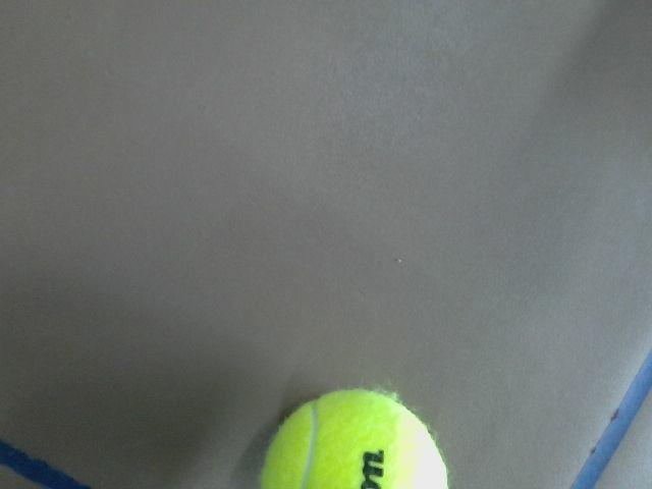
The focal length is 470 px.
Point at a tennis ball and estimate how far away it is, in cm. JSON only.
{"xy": [356, 442], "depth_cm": 15.7}
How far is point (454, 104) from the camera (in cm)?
21.6
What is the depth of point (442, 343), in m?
0.215
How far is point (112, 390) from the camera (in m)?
0.199
